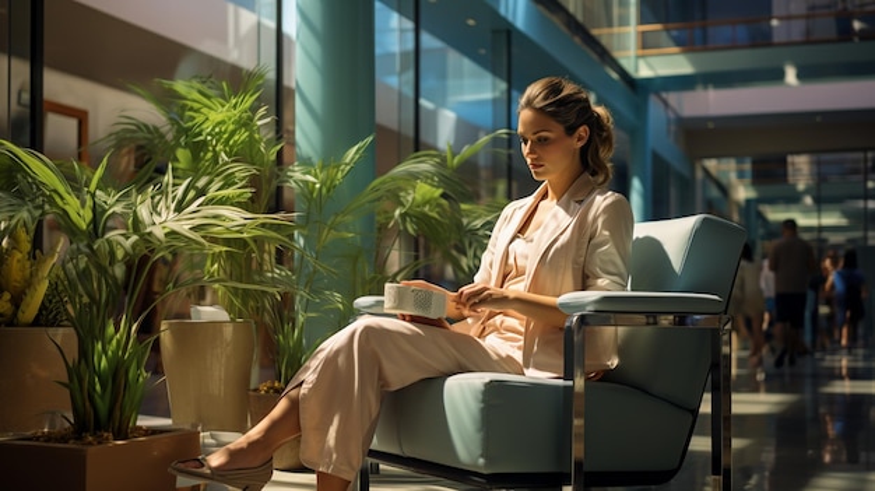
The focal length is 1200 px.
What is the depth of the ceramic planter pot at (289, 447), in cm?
471.5
